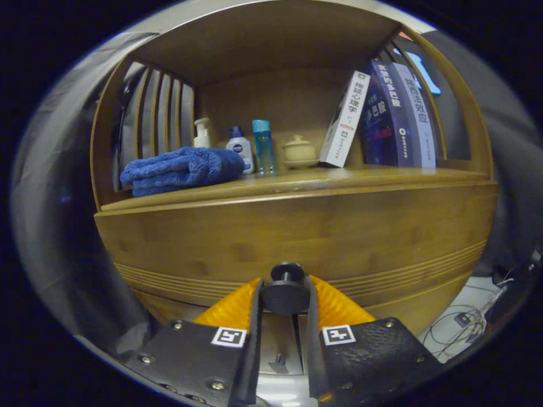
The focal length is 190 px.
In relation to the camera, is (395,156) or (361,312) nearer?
(361,312)

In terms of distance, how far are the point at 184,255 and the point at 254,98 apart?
509 millimetres

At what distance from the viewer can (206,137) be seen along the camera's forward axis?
44.0 cm

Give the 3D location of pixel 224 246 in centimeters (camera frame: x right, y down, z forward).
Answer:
(-4.1, 4.1, 15.0)

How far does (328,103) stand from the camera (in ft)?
1.423

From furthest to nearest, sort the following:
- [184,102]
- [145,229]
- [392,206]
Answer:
[184,102], [145,229], [392,206]

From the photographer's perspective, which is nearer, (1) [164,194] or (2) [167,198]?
(2) [167,198]

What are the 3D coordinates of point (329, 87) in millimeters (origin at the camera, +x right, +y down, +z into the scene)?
(158, -391, 419)

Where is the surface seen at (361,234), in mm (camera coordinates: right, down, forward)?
(70, 27, 131)

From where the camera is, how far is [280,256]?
0.145m

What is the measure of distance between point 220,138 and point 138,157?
0.275m

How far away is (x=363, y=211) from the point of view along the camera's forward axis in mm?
127

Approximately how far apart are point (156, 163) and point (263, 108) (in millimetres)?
369

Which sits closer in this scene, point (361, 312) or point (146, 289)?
point (361, 312)

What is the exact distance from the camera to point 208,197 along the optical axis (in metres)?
0.156

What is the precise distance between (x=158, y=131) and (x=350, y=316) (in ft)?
1.544

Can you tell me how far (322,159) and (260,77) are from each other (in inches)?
14.73

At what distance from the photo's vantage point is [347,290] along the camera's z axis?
14.2 cm

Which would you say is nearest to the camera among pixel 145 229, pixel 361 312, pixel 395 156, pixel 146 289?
pixel 361 312

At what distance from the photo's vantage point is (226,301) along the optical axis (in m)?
0.102

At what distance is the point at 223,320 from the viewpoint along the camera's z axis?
0.080 m

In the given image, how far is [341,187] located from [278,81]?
503 mm

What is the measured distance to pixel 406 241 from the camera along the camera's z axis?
12.6 centimetres
